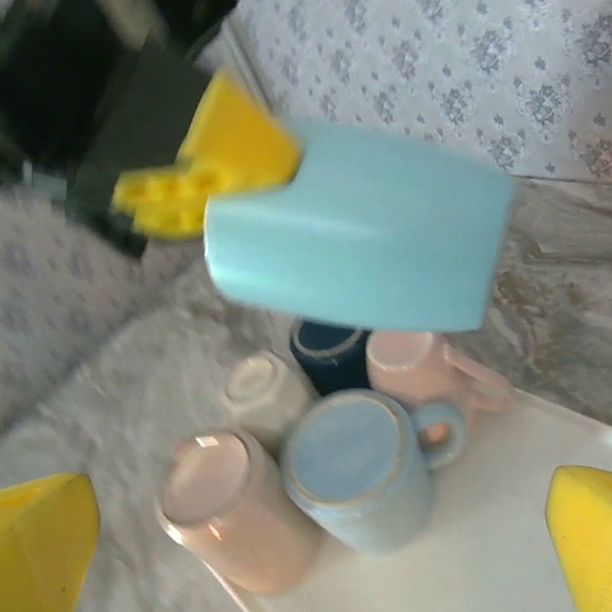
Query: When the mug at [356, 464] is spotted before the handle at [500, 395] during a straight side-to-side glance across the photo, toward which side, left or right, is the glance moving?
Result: right
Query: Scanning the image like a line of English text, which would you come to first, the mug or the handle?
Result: the mug
